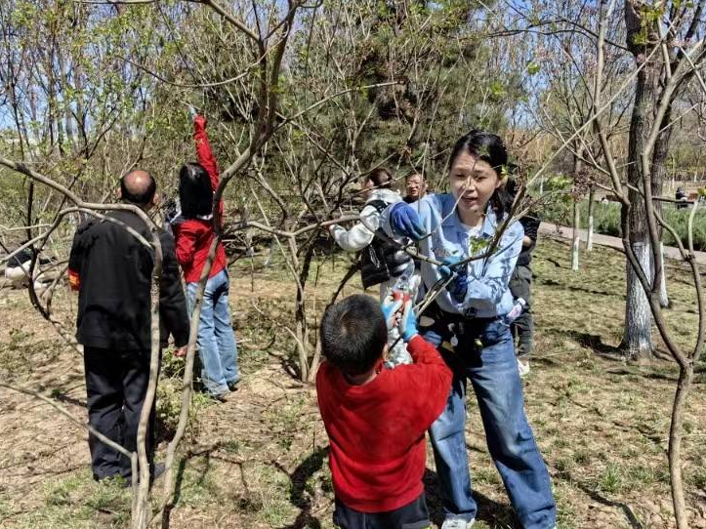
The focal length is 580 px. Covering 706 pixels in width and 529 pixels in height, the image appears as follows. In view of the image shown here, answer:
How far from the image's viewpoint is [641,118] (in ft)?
14.9

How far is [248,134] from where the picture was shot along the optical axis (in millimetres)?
5409

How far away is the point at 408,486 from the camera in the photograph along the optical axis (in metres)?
1.87

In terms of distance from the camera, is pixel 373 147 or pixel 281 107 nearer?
pixel 281 107

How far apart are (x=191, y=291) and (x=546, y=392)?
2.73 meters

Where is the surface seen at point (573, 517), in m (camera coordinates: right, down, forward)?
(1.03, 1.19, 2.72)

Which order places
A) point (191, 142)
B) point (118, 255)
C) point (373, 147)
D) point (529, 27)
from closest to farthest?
point (118, 255), point (529, 27), point (191, 142), point (373, 147)

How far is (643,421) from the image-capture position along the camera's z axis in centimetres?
385

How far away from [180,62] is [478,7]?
327 centimetres

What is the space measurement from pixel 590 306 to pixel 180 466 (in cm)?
561

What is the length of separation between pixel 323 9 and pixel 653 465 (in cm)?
406

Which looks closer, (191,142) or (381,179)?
(381,179)

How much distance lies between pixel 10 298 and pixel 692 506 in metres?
8.08

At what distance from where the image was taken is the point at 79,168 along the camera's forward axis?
3.34m

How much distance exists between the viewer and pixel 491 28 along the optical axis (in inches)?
231

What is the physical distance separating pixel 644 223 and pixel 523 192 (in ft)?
12.4

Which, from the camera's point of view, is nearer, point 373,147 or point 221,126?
point 221,126

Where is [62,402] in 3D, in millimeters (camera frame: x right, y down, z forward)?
(-2115, 1007, 4158)

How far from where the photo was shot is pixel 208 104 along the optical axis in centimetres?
596

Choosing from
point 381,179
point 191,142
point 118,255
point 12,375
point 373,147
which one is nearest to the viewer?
point 118,255

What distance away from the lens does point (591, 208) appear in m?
11.1

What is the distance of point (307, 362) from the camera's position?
177 inches

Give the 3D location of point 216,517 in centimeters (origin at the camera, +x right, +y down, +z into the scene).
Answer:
(-66, 122, 277)
